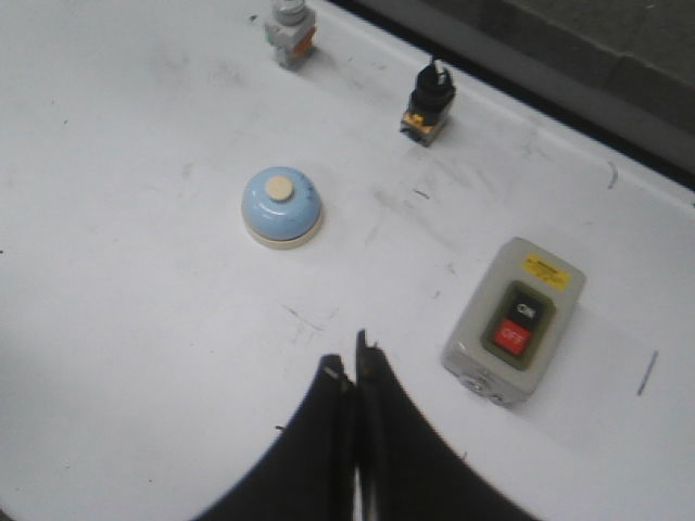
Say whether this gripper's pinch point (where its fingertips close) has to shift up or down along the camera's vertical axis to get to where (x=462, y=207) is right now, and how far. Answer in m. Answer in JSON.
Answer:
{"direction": "up", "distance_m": 0.064}

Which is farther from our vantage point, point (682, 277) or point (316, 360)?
point (682, 277)

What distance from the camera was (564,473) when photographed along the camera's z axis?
1.175ft

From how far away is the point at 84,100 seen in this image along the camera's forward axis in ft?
1.484

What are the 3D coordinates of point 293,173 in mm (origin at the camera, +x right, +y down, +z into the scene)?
(-38, -56, 397)

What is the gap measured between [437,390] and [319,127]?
0.768ft

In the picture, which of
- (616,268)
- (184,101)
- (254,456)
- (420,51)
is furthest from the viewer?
(420,51)

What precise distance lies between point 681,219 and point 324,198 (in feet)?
0.956

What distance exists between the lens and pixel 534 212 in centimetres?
43.4

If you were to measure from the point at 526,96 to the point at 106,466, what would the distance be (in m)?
0.439

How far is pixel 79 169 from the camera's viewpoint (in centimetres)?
42.7

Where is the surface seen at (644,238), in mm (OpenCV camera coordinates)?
(240, -8, 430)

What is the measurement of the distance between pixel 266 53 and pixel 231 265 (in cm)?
20.5

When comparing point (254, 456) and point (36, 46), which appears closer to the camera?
point (254, 456)

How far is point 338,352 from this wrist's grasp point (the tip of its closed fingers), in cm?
26.8

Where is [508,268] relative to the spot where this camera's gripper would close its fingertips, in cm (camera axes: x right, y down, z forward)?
(10.7, -1.8, 24.1)

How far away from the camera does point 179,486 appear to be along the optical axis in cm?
34.1

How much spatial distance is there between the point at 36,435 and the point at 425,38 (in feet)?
1.451

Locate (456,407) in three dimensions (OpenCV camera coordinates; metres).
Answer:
(0.078, 0.110, 0.370)

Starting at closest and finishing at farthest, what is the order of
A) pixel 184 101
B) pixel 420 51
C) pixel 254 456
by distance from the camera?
pixel 254 456 → pixel 184 101 → pixel 420 51

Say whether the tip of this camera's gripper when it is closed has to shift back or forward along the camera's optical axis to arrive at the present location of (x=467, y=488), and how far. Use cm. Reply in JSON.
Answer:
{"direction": "back", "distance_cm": 5.0}

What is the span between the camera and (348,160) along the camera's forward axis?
445mm

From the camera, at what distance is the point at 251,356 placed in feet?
1.236

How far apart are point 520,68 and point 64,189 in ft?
1.267

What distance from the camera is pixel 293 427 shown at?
8.3 centimetres

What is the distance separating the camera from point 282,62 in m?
0.477

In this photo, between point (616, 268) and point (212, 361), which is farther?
point (616, 268)
